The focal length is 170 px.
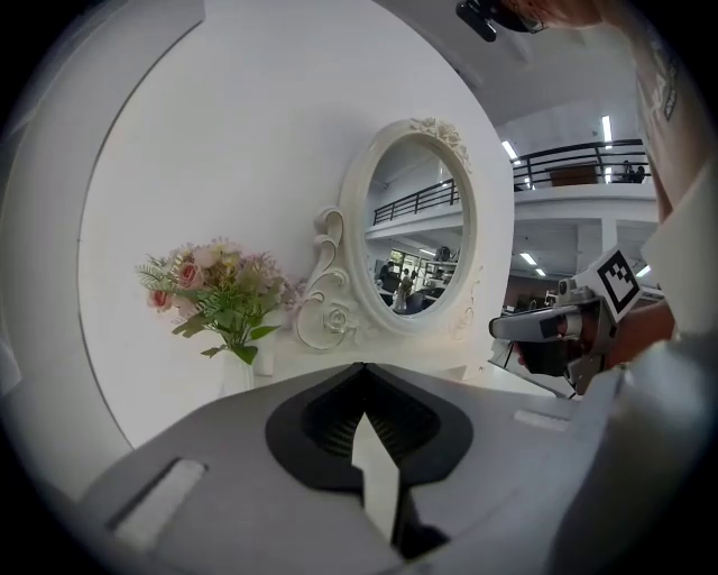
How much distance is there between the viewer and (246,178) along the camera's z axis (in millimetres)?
264

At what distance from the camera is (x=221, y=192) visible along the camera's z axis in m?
0.250

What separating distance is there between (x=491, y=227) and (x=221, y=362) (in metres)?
1.015

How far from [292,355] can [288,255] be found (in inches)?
8.48

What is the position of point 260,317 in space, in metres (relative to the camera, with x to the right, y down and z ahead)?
(-0.189, 0.058, 0.285)

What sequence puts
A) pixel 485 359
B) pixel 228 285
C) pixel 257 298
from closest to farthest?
pixel 228 285
pixel 257 298
pixel 485 359

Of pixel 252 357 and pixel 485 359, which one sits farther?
pixel 485 359

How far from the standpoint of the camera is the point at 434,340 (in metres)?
0.552

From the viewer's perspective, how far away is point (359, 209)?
344 millimetres

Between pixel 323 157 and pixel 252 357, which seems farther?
pixel 323 157

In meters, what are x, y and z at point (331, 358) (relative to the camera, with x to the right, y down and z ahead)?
(-0.072, 0.168, 0.370)

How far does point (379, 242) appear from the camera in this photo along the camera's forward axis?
423mm

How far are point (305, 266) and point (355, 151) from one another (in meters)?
0.290

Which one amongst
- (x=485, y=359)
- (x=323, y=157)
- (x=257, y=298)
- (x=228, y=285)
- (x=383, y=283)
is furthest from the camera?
(x=485, y=359)

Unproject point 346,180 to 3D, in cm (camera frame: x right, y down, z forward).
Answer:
(-3.6, -22.8, 33.0)

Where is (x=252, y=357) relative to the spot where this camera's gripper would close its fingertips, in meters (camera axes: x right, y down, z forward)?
(-0.174, 0.055, 0.109)

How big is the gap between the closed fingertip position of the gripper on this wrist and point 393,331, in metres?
0.347

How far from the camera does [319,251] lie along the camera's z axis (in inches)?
13.39

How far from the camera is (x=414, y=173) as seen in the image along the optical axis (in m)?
0.449

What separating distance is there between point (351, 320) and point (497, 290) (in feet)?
2.682

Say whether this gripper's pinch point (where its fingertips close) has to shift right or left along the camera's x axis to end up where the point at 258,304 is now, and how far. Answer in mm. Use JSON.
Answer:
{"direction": "left", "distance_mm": 185}

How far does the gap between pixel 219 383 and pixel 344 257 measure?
14.57 inches

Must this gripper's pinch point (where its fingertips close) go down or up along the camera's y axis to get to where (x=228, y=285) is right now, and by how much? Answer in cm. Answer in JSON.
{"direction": "up", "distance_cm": 5.4}

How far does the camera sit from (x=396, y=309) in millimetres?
469

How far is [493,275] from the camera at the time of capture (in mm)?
694

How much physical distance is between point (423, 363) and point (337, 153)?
56.9 cm
